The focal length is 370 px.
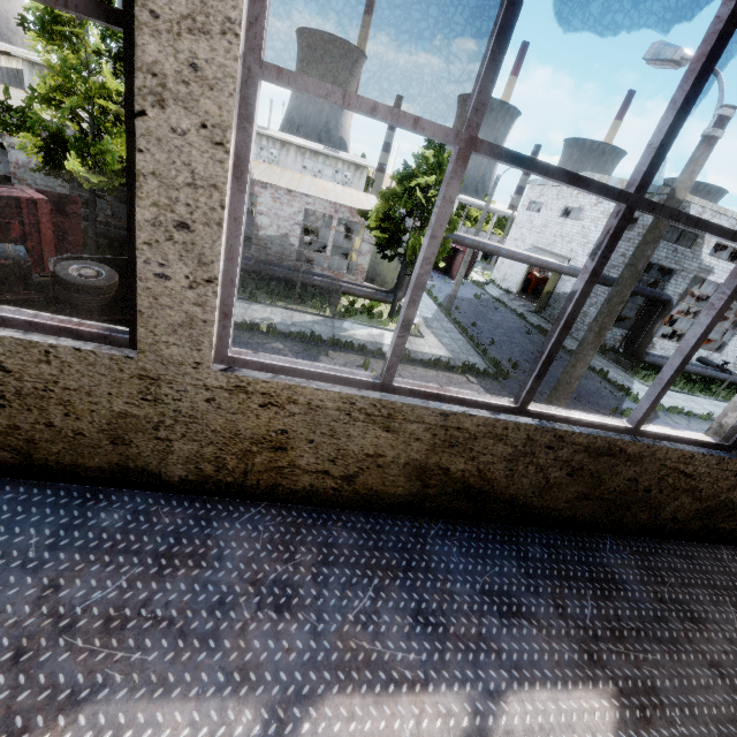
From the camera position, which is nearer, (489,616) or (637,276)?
(489,616)

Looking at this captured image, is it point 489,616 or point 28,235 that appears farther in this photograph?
point 28,235

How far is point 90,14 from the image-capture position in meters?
1.29

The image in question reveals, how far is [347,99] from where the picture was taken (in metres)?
1.49

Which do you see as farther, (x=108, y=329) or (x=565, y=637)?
(x=565, y=637)

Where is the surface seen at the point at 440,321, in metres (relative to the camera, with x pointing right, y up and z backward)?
(4.61, 2.98, -23.58)

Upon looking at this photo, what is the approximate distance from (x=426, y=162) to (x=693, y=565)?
17490 millimetres

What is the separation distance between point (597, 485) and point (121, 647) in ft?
9.75

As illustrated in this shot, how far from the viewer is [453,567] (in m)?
2.34

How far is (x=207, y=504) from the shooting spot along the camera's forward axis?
7.43 ft

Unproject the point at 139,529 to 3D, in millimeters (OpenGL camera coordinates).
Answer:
(-1253, -880, -2020)

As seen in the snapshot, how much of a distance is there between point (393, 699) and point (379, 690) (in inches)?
2.7

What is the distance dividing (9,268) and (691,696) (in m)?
12.1

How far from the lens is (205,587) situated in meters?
1.85

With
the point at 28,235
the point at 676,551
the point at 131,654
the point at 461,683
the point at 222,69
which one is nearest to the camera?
the point at 222,69

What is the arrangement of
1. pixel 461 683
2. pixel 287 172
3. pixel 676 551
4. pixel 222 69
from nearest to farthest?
pixel 222 69
pixel 461 683
pixel 676 551
pixel 287 172

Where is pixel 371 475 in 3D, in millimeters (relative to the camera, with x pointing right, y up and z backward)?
(19, -691, -2391)

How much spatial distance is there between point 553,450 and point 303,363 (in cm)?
176

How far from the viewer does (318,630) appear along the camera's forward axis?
1815 millimetres

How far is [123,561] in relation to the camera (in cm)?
185

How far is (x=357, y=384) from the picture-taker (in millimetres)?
2133

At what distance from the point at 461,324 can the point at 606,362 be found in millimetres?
10930

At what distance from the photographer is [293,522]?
91.3 inches
